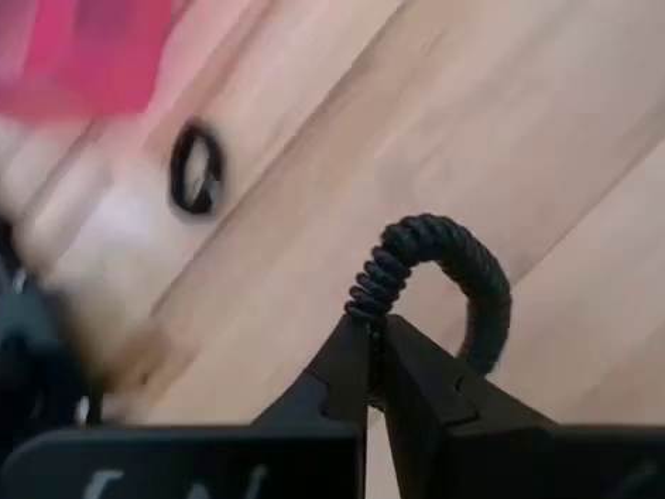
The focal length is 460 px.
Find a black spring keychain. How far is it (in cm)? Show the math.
Location: (195, 202)
Edge pixels: (196, 120), (196, 214)
Size in the image = 214 − 120 = 94 px
Physical size ≈ 6.0 cm
Depth = focal length × physical size ÷ size in the image = 460 × 6.0 ÷ 94 = 29.4 cm
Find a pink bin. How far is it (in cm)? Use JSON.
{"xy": [33, 58], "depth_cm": 38.1}
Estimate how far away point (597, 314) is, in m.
0.18
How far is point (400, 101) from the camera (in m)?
0.23
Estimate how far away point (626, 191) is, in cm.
17.9
